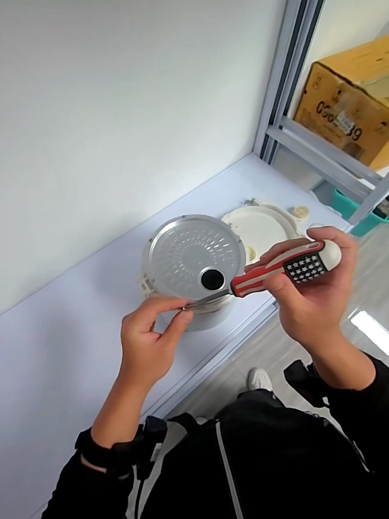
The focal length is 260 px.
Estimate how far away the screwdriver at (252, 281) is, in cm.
29.1
